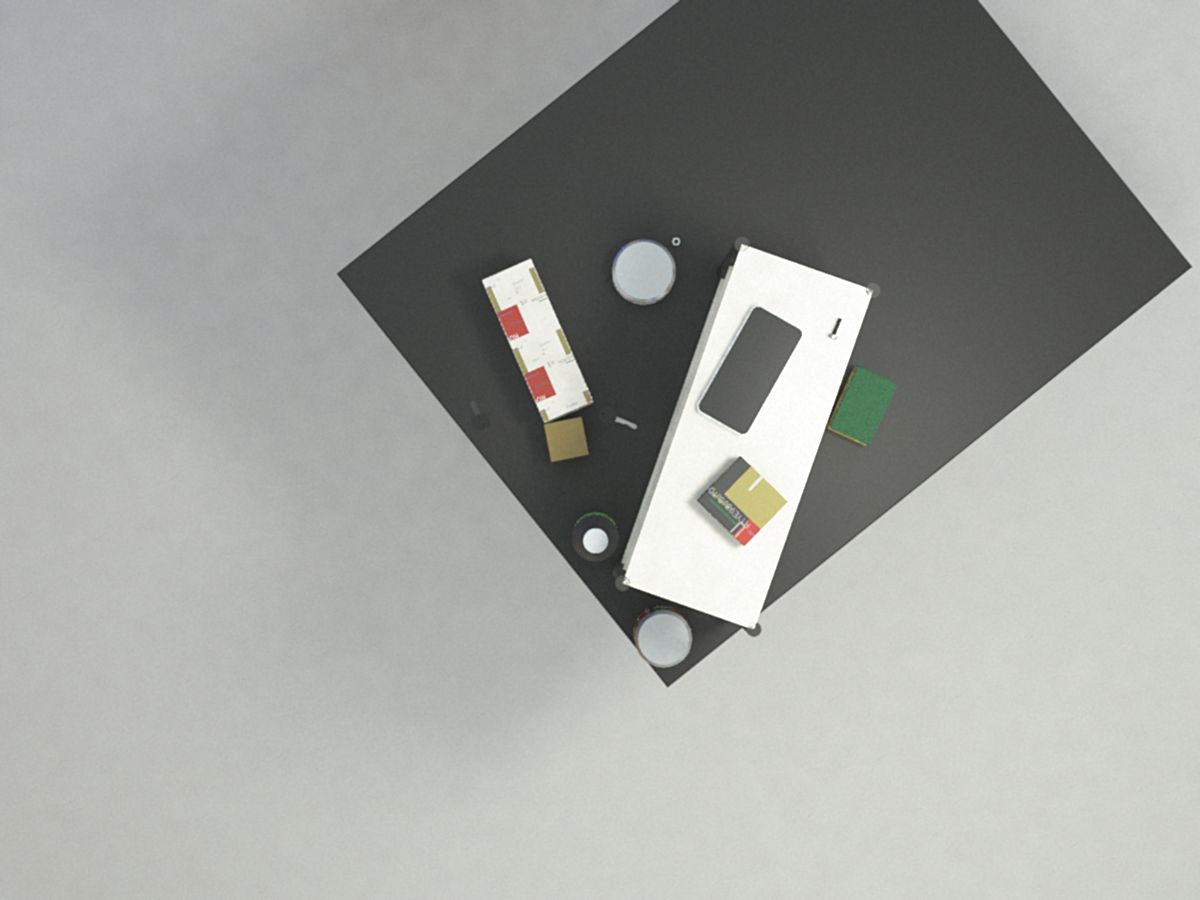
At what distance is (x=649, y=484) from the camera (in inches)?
94.92

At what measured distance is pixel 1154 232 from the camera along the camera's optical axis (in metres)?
2.423

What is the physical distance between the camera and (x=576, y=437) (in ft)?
7.762

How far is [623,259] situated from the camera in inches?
93.87

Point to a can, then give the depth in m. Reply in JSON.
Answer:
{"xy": [643, 271], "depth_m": 2.384}

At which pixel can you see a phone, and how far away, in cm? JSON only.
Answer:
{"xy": [750, 370], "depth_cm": 210.3}

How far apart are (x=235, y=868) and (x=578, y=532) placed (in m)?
1.309

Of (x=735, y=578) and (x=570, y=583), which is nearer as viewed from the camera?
(x=735, y=578)

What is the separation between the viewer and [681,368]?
2418 mm

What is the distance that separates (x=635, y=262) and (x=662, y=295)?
0.188 ft

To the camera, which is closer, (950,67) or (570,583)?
(950,67)

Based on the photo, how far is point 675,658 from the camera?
2.304 meters

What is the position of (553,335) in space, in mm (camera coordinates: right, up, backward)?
(-61, 151, -2346)

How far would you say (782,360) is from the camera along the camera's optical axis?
2.103 m

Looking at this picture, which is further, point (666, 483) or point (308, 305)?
point (308, 305)

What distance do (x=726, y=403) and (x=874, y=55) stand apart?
62.2 centimetres

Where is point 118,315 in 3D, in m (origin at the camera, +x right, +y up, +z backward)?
(-0.871, 0.243, -3.213)

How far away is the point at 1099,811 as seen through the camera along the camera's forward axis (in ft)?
10.532

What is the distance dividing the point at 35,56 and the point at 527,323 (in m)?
1.384
